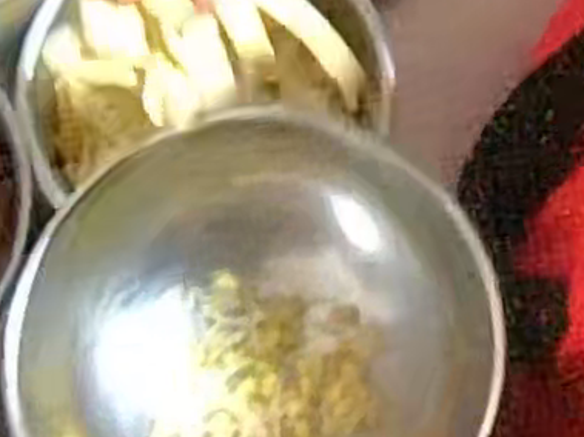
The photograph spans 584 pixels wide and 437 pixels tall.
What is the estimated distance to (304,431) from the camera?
409mm

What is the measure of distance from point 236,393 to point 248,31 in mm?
167

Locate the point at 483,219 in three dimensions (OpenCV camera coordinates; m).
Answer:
(0.063, 0.000, 0.375)

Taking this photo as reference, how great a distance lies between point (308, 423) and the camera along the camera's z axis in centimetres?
41.0

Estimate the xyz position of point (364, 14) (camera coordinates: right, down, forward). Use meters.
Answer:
(0.033, -0.093, 0.510)

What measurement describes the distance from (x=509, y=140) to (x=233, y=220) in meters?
0.103

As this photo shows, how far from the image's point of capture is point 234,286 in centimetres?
43.2

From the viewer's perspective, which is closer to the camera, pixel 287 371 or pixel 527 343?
pixel 527 343

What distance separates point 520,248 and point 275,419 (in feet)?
0.362

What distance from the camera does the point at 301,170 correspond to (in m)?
0.402

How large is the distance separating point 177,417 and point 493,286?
145 mm

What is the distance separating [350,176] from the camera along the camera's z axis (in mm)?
401

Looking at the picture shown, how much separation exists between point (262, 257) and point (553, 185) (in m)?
0.107

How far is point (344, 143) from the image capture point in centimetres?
40.1

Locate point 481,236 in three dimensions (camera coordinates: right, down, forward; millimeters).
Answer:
(62, 6, 375)

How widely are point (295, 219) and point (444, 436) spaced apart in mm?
91

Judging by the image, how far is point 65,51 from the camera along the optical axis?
26.7cm

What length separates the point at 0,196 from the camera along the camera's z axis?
523mm

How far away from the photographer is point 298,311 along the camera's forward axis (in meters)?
0.427

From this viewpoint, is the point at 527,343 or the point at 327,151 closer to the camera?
the point at 527,343
